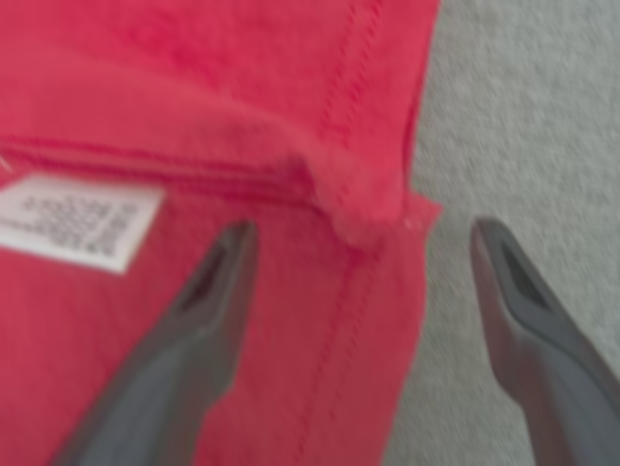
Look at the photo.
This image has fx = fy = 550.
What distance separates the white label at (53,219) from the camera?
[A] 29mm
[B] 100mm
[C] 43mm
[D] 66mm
B
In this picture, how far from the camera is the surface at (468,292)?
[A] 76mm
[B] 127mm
B
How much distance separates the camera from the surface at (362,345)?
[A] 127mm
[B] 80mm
A
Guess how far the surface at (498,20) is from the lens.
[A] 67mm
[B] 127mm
B
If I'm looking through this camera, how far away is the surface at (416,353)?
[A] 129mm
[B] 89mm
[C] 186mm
A
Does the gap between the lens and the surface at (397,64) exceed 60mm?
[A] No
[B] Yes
B
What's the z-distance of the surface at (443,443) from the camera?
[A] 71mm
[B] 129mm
B
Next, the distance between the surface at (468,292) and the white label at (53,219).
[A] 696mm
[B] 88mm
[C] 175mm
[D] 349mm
B
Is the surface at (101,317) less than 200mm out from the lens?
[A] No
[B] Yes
B
